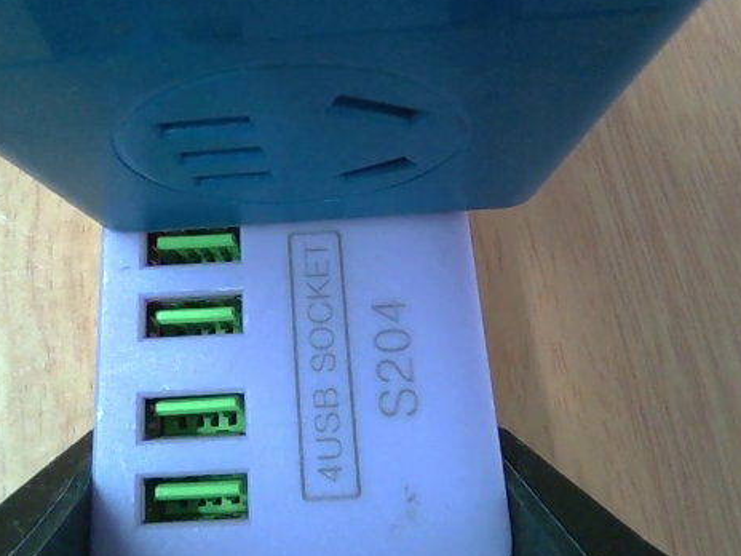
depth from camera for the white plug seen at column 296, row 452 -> roughly 7.4 cm
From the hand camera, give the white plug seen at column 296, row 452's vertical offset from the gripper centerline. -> 1.7 cm up
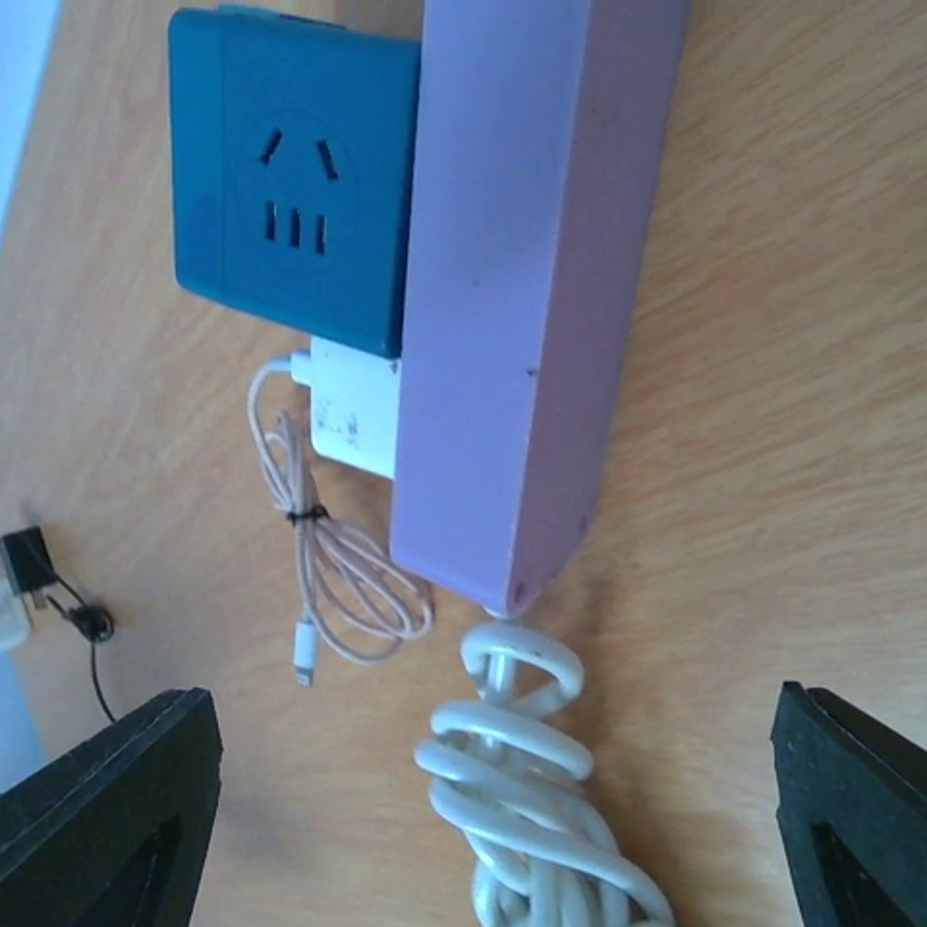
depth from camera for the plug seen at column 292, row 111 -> roughly 14.5 cm
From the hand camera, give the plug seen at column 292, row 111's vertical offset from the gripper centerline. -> 6.9 cm up
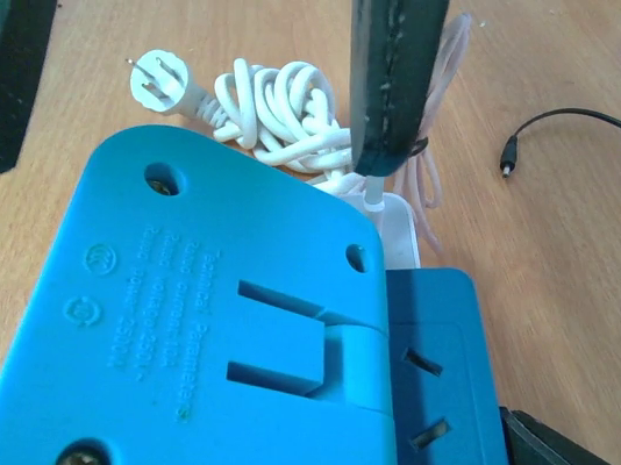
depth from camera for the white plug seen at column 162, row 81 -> roughly 25.4 cm
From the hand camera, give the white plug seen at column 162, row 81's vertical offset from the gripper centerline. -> 5.9 cm up
